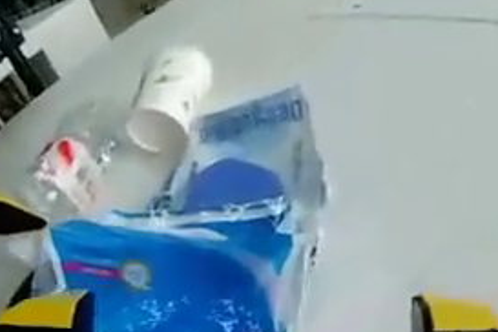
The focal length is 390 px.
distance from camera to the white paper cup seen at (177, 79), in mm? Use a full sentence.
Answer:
The range from the camera to the white paper cup seen at (177, 79) is 324 mm.
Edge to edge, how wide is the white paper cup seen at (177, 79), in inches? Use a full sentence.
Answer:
Edge to edge, the white paper cup seen at (177, 79) spans 2 in.
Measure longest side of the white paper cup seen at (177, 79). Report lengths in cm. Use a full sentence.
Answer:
At its longest, the white paper cup seen at (177, 79) measures roughly 10 cm.
